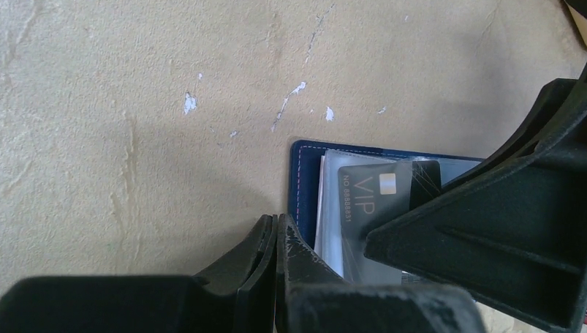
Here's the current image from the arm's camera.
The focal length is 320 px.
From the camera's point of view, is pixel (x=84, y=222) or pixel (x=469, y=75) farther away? Pixel (x=469, y=75)
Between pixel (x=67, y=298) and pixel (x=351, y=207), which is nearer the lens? Pixel (x=67, y=298)
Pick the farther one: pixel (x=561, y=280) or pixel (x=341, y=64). Pixel (x=341, y=64)
